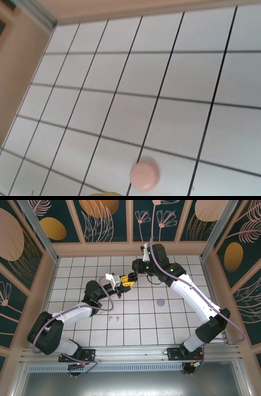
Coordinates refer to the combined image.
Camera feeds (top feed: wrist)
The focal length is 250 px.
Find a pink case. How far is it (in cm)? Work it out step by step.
Location: (144, 175)
Edge pixels: (144, 157), (144, 190)
Span in the image = 190 - 157 = 33 px
Actual span ≈ 6.0 cm
Distance from the camera = focal length · actual span / span in the image = 250 · 6.0 / 33 = 45.5 cm
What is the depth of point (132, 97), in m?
0.512
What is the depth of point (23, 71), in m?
0.774
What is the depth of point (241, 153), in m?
0.366
